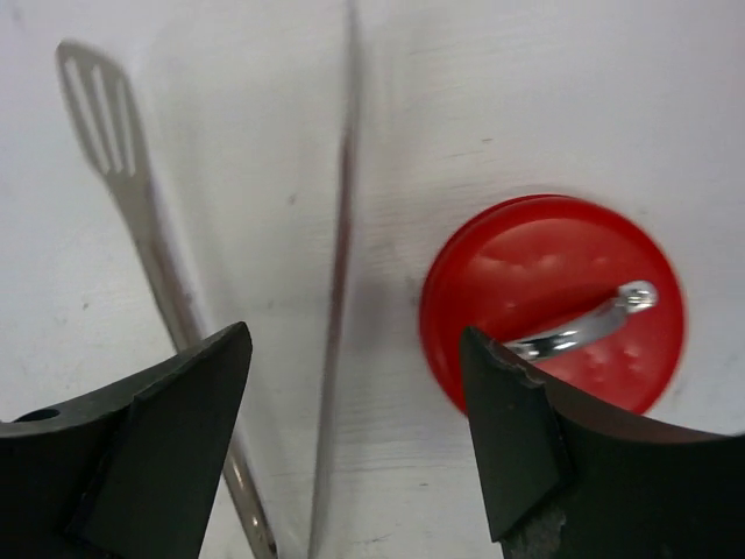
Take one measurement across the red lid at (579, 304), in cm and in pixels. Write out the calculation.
True size ≈ 10.5 cm
Endpoints: (419, 304), (683, 304)
Size in pixels = 683 - 419 = 264 px
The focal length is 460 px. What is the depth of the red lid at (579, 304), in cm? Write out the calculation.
Depth = focal length * true size / size in pixels = 460 * 10.5 / 264 = 18.3 cm
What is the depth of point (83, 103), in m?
0.22
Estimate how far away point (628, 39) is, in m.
0.19
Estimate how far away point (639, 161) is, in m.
0.20
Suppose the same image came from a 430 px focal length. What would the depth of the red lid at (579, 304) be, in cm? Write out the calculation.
Depth = focal length * true size / size in pixels = 430 * 10.5 / 264 = 17.1 cm
